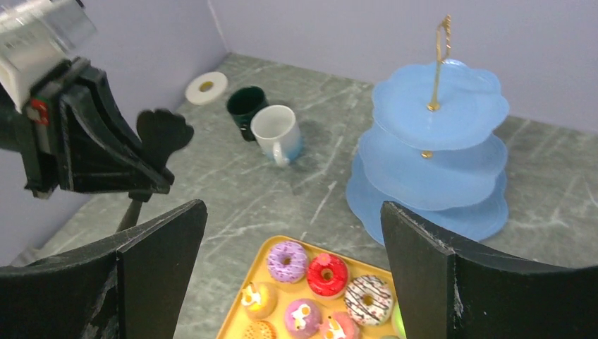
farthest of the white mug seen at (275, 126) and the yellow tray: the white mug
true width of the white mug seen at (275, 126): 8.3 cm
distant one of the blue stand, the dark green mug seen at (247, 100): the dark green mug
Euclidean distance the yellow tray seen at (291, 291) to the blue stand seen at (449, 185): 29.0 cm
